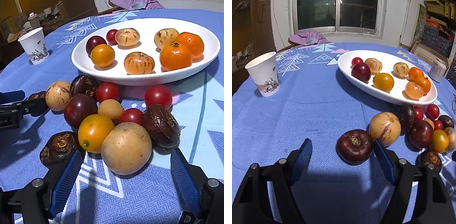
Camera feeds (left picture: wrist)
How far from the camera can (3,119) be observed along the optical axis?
0.145 m

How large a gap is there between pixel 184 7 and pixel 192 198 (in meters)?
1.406

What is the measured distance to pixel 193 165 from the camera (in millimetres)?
86

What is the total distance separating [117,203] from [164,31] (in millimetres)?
245

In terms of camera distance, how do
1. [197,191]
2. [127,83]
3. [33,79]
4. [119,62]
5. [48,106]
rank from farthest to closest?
[33,79], [119,62], [48,106], [127,83], [197,191]

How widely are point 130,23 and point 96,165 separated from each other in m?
0.325

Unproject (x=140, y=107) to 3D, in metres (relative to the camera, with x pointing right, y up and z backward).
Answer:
(0.034, 0.006, -0.189)

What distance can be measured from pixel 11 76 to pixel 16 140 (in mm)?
254

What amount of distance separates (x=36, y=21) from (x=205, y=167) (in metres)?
1.486

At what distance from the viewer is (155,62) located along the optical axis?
0.770 feet

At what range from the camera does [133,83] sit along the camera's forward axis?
0.184 meters

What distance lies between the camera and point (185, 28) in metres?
0.278

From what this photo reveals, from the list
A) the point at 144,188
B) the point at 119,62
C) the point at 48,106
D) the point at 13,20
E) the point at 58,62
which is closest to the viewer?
the point at 144,188

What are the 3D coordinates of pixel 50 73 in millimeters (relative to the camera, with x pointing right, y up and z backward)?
(-129, 79, -312)

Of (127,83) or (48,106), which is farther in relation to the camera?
(48,106)

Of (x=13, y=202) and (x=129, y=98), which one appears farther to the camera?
(x=129, y=98)

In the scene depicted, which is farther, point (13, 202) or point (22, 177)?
point (22, 177)

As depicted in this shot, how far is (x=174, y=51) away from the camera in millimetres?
178

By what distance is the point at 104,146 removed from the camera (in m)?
0.126

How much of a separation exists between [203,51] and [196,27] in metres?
0.102

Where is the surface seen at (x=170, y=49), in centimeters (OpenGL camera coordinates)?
(7.1, 7.8, -18.1)

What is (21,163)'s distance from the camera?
0.558 feet

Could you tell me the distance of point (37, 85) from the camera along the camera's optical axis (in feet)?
0.958
